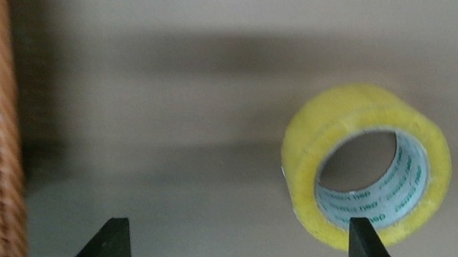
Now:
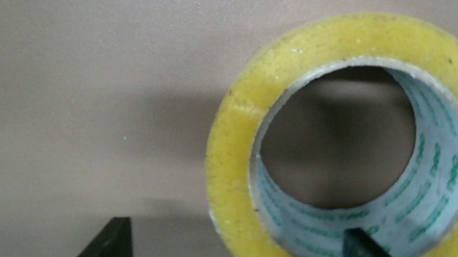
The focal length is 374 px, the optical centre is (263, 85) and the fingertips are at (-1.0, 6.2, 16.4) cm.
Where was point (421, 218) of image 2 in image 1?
[401, 197]
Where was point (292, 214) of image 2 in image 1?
[330, 201]
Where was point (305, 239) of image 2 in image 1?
[339, 215]
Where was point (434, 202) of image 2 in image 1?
[408, 189]
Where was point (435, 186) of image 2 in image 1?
[408, 180]
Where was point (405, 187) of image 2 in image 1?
[391, 177]
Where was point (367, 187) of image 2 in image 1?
[368, 176]
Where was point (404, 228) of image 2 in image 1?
[392, 203]
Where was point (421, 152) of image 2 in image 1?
[400, 158]
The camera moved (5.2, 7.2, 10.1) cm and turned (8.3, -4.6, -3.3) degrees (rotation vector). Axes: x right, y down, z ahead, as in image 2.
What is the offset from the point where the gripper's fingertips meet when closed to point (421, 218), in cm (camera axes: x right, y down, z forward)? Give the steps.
Same point in image 1: (401, 197)
Lens distortion: small
Corrected for the turn = (401, 197) rotated by (-8.3, 4.6, 3.3) degrees = (437, 274)
Parallax in y = 274 - 218 = 56 px
Pixels from centre = 274 - 85 = 189 px
Depth = (focal length × move down - pixels from centre × move ahead) / parallax = (374 × 7.2 - 189 × 10.1) / 56 = (2692.8 - 1908.9) / 56 = 783.9 / 56 = 14.0 cm
Right of the camera = (x - centre x) × depth / focal length = (421 - 263) × 14.0 / 374 = 5.9 cm
Down from the camera = (y - centre y) × depth / focal length = (218 - 85) × 14.0 / 374 = 5.0 cm
Offset = (right, down, depth) - fingertips = (5.9, 5.0, 14.0) - (-1.0, 6.2, 16.4) = (6.9, -1.2, -2.4) cm
Between the fingers? no
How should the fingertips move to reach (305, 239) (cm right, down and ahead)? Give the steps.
Same point in image 1: (339, 215)
Lens distortion: small
Corrected for the turn = (339, 215) rotated by (-8.3, 4.6, 3.3) degrees = (367, 288)
Parallax in x = 367 - 305 = 62 px
Pixels from centre = 367 - 263 = 104 px
Depth = (focal length × move right - pixels from centre × move ahead) / parallax = (374 × 5.2 - 104 × 10.1) / 62 = (1944.8 - 1050.4) / 62 = 894.4 / 62 = 14.4 cm
Right of the camera = (x - centre x) × depth / focal length = (305 - 263) × 14.4 / 374 = 1.6 cm
Down from the camera = (y - centre y) × depth / focal length = (239 - 85) × 14.4 / 374 = 5.9 cm
Offset = (right, down, depth) - fingertips = (1.6, 5.9, 14.4) - (-1.0, 6.2, 16.4) = (2.6, -0.3, -2.0) cm
Between the fingers? maybe
